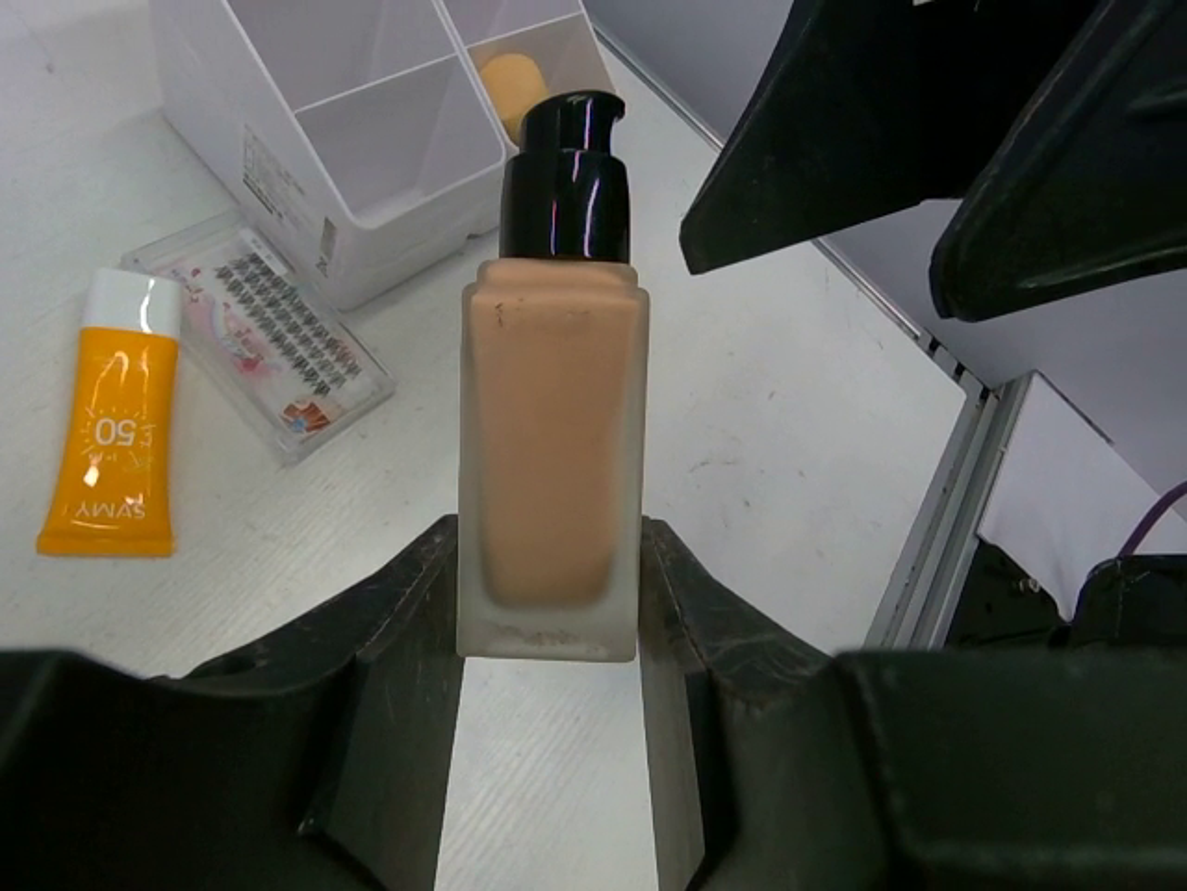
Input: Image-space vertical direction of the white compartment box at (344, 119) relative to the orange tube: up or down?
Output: Up
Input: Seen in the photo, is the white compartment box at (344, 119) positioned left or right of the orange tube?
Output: Right
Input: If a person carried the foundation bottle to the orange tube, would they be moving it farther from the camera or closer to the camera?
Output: Farther
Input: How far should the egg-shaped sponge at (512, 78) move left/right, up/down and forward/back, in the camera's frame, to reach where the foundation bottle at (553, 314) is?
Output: Right by 29 mm, down by 162 mm, back by 238 mm
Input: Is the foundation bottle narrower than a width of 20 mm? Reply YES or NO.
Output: NO
